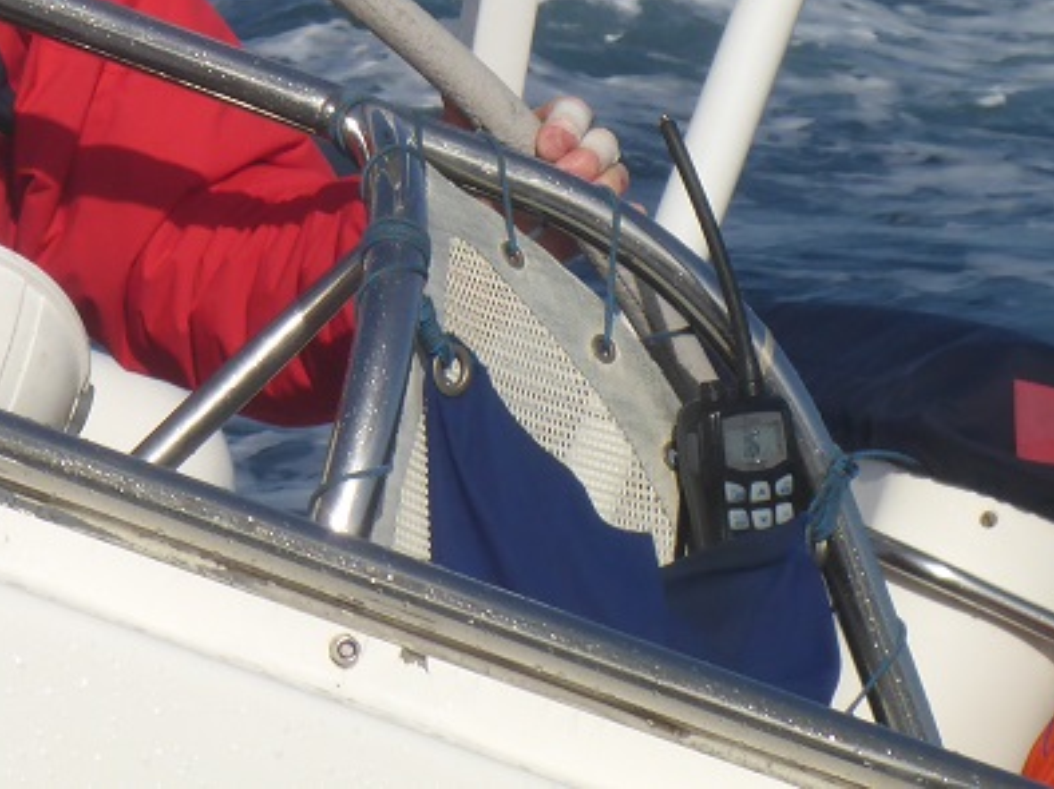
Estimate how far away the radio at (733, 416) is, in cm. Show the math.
Opposite edges: (669, 117), (705, 550)
Physical size ≈ 22.7 cm
Size in pixels = √((705 − 669)² + (550 − 117)²) = 434 px
Focal length ≈ 9800 px
Distance = focal length × physical size / size in pixels = 9800 × 22.7 / 434 = 512.6 cm
